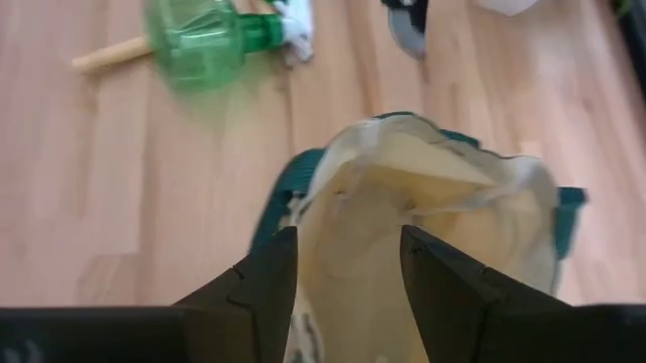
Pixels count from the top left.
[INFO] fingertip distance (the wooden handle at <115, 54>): 317 millimeters
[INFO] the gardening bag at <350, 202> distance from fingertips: 184 millimeters
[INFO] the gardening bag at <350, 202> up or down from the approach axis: down
